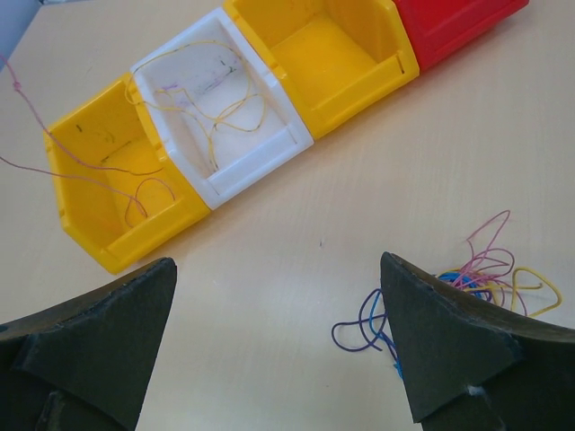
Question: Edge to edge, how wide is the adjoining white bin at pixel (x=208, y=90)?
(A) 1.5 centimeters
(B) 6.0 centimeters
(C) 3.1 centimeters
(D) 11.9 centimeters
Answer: D

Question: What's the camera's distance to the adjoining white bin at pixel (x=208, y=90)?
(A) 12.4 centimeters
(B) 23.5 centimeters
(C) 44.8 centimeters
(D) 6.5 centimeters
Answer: C

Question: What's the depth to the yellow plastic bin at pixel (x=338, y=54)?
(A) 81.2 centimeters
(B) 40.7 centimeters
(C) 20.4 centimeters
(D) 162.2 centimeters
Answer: B

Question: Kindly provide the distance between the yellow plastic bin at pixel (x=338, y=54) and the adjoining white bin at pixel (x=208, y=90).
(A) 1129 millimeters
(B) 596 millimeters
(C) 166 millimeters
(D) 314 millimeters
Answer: C

